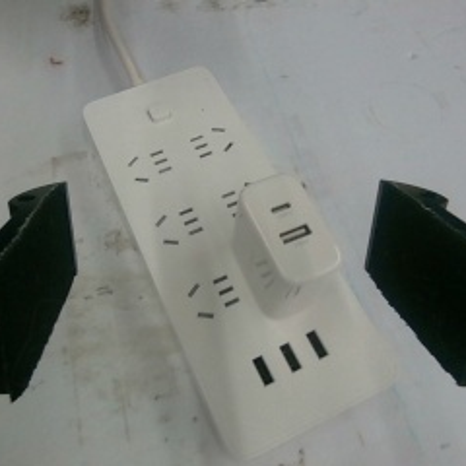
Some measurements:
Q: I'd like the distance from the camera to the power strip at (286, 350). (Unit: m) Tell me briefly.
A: The range from the camera to the power strip at (286, 350) is 0.192 metres.
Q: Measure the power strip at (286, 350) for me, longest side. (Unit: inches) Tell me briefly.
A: Judging from the image, the power strip at (286, 350) is about 8.3 inches long.
